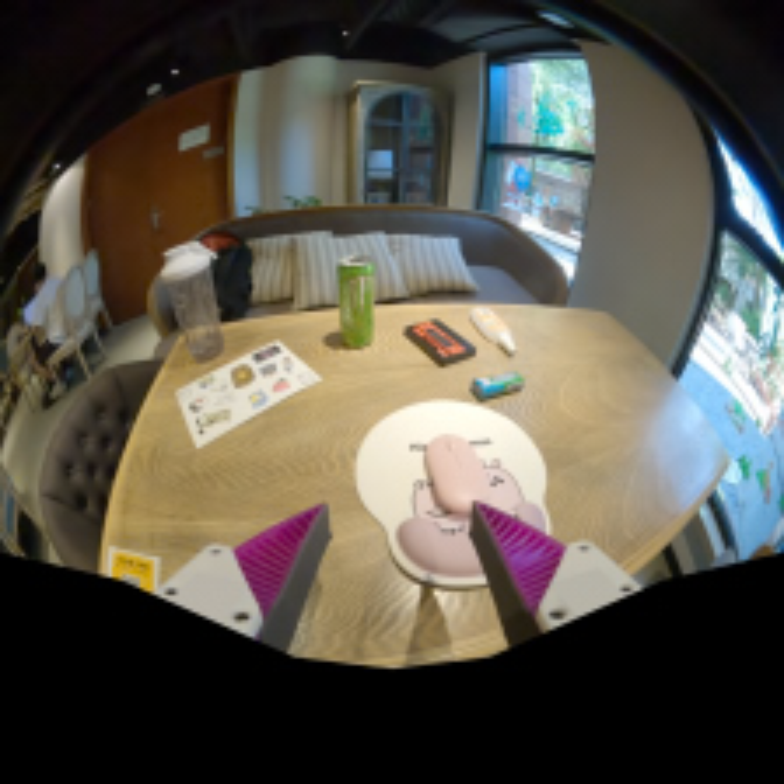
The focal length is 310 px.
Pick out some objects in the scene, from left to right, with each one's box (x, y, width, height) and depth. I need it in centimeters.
1. white mouse pad: [158, 542, 104, 95]; 7.0 cm
2. clear plastic tumbler: [161, 242, 63, 118]; 37.9 cm
3. white sticker sheet: [175, 343, 147, 105]; 46.0 cm
4. black backpack: [214, 245, 38, 77]; 114.9 cm
5. striped pillow: [245, 234, 53, 70]; 125.2 cm
6. striped pillow: [294, 231, 116, 77]; 115.9 cm
7. green drink can: [336, 256, 38, 90]; 43.6 cm
8. white mouse pad: [357, 399, 193, 189]; 32.9 cm
9. striped pillow: [388, 234, 92, 64]; 125.5 cm
10. black and orange box: [402, 318, 74, 50]; 53.4 cm
11. pink computer mouse: [424, 434, 66, 80]; 32.7 cm
12. white plastic bottle: [469, 308, 45, 46]; 59.7 cm
13. blue small tube: [472, 371, 53, 28]; 44.0 cm

